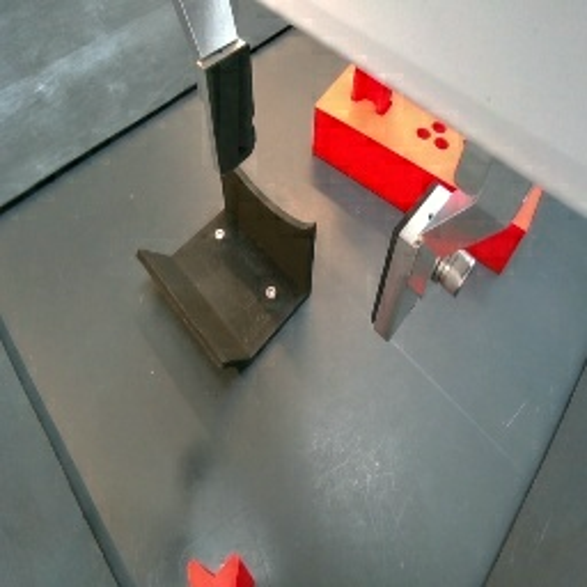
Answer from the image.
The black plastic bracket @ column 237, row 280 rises 2 inches from the table.
